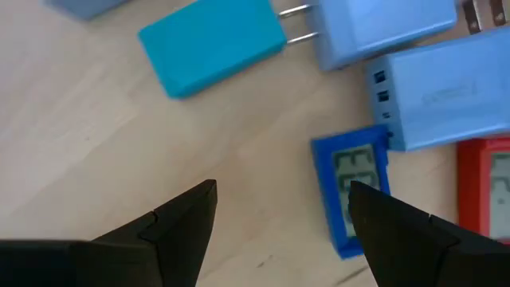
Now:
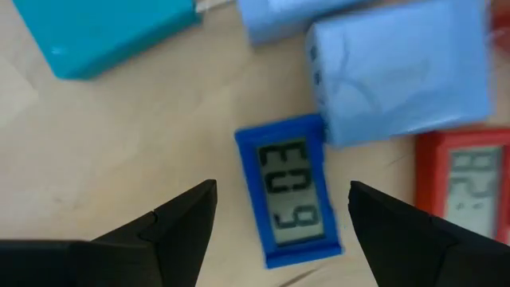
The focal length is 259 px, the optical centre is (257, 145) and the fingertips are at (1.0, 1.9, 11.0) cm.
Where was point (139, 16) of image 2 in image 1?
[243, 47]
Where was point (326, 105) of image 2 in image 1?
[395, 117]
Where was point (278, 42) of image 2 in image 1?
[343, 69]
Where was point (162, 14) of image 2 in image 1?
[262, 47]
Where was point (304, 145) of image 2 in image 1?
[370, 151]
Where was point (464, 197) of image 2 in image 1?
[504, 193]
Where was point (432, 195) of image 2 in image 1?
[476, 191]
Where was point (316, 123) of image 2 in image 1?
[381, 133]
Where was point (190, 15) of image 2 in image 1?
[279, 47]
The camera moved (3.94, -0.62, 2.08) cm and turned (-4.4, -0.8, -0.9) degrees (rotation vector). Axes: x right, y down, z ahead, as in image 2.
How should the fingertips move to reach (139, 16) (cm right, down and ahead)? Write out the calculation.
Same point in image 1: (243, 47)
Lens distortion: small
Without the rotation = (243, 47) rotated by (4.4, 0.8, 0.9) degrees = (248, 23)
Parallax in x = 248 - 139 = 109 px
Pixels from centre = 248 - 257 = -9 px
Depth = (focal length * move right - pixels from centre * move ahead) / parallax = (259 * 3.94 - (-9) * 2.08) / 109 = (1020.46 - (-18.72)) / 109 = 1039.18 / 109 = 9.5 cm
Right of the camera = (x - centre x) * depth / focal length = (139 - 257) * 9.5 / 259 = -4.3 cm
Down from the camera = (y - centre y) * depth / focal length = (16 - 145) * 9.5 / 259 = -4.7 cm
From the fingertips = (right, down, depth) - fingertips = (-4.3, -4.7, 9.5) - (1.0, 1.9, 11.0) = (-5.3, -6.6, -1.5) cm
Between the fingers? no
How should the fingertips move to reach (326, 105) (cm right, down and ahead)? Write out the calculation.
Same point in image 1: (395, 117)
Lens distortion: small
Without the rotation = (395, 117) rotated by (4.4, 0.8, 0.9) degrees = (402, 99)
Parallax in x = 402 - 326 = 76 px
Pixels from centre = 402 - 257 = 145 px
Depth = (focal length * move right - pixels from centre * move ahead) / parallax = (259 * 3.94 - 145 * 2.08) / 76 = (1020.46 - 301.6) / 76 = 718.86 / 76 = 9.5 cm
Right of the camera = (x - centre x) * depth / focal length = (326 - 257) * 9.5 / 259 = 2.5 cm
Down from the camera = (y - centre y) * depth / focal length = (105 - 145) * 9.5 / 259 = -1.5 cm
From the fingertips = (right, down, depth) - fingertips = (2.5, -1.5, 9.5) - (1.0, 1.9, 11.0) = (1.5, -3.4, -1.5) cm
Between the fingers? no
